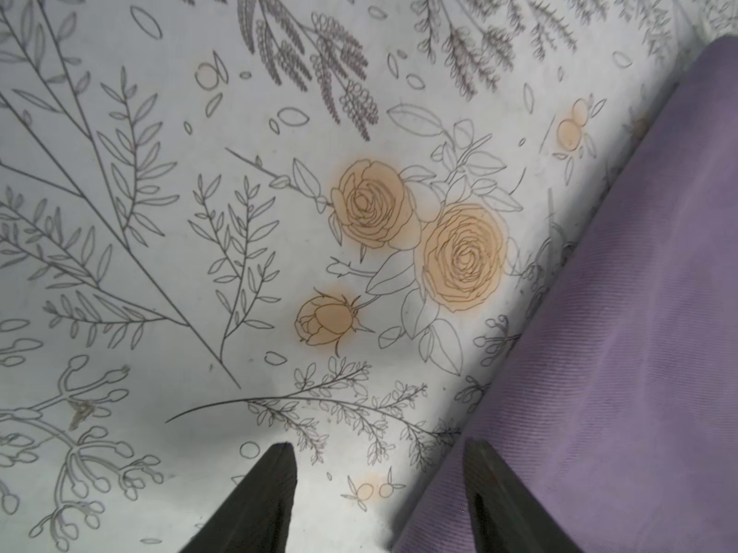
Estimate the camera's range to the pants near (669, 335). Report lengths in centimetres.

13.6 centimetres

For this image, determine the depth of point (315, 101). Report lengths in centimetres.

9.3 centimetres

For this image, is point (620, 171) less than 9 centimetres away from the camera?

no

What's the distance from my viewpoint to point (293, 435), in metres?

0.108 metres

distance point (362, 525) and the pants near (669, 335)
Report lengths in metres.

0.152 metres

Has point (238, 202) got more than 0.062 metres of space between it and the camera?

yes

